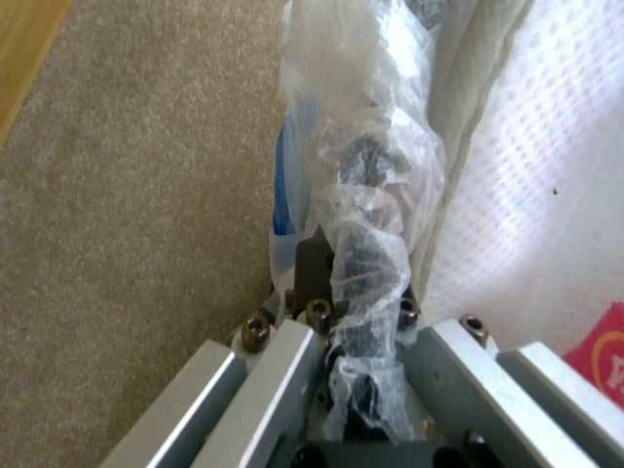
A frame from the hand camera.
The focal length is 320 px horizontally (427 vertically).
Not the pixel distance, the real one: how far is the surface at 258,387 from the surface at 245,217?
12 inches.

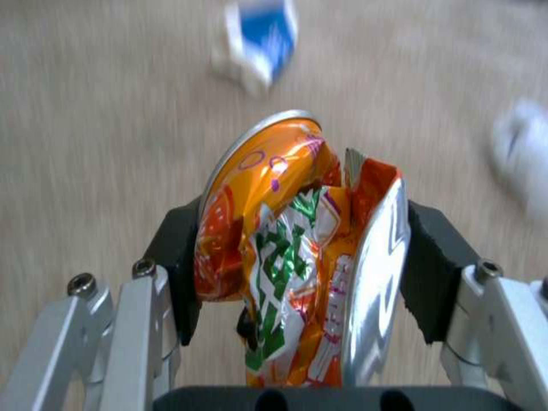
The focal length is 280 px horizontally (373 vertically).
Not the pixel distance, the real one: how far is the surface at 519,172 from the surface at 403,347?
9 inches.

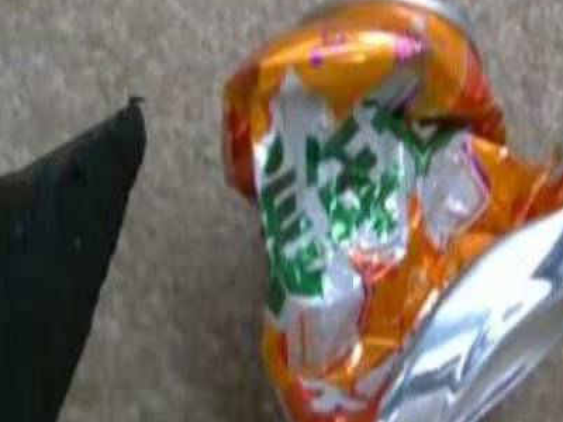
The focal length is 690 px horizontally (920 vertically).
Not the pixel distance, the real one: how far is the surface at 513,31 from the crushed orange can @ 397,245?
4 inches.

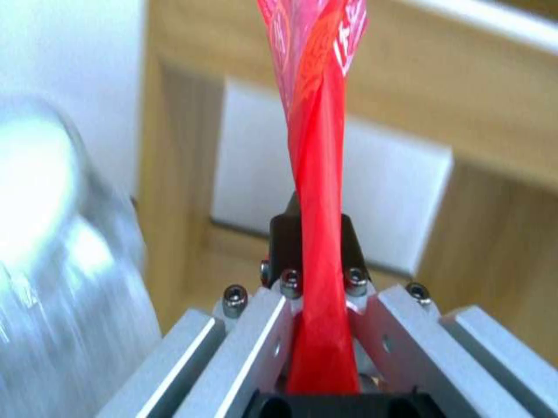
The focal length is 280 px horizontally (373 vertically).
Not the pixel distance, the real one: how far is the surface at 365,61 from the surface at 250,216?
23 inches.

